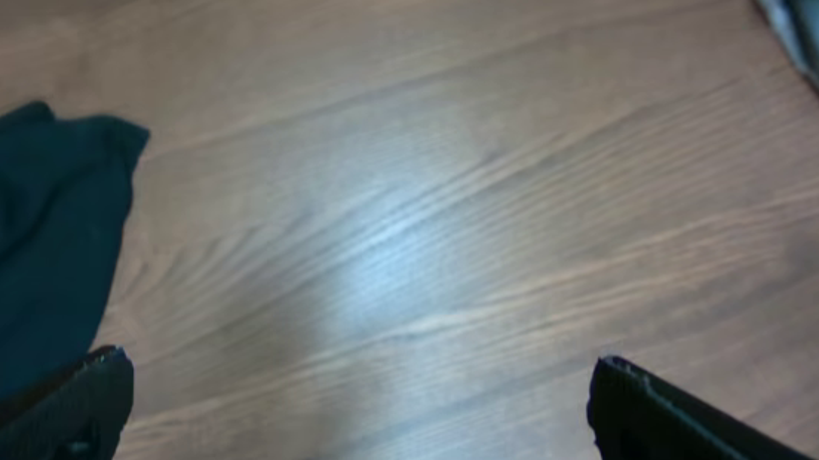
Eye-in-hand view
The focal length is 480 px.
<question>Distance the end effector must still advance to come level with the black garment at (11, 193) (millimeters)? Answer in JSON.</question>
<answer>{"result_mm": 291}</answer>
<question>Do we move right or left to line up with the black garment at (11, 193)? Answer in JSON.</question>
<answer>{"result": "left"}</answer>
